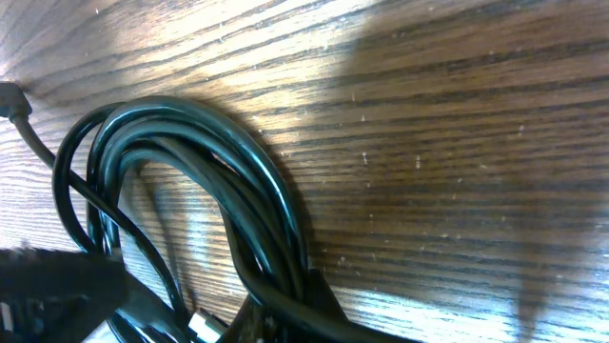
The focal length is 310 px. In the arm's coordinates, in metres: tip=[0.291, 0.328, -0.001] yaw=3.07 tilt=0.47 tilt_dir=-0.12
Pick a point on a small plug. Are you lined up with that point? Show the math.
Small plug: at (15, 106)
Where the gripper would land: (311, 268)
Error right in the image ≈ -0.148 m
Error up in the image ≈ 0.040 m
Image right, in the arm's axes = (cos(yaw), sin(yaw)) = (cos(3.07), sin(3.07)) = (-0.997, 0.072)
Image up, in the arm's axes = (-sin(yaw), cos(yaw)) = (-0.072, -0.997)
Move = error right × image right + error up × image up = -0.148 × (-0.997, 0.072) + 0.040 × (-0.072, -0.997) = (0.145, -0.051) m
Target = tip + move = (0.291, 0.328) + (0.145, -0.051) = (0.436, 0.277) m
Length of the move = √(0.145² + (-0.051)²) = 0.154 m
Lined up (within 0.02 m)? 0.154 ≥ 0.02, so no
